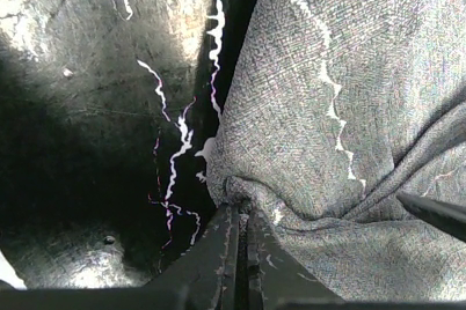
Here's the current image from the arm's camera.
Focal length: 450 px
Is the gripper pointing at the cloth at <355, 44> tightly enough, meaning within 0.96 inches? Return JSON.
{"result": false}

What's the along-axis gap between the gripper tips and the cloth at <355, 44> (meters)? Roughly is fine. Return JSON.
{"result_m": 0.04}

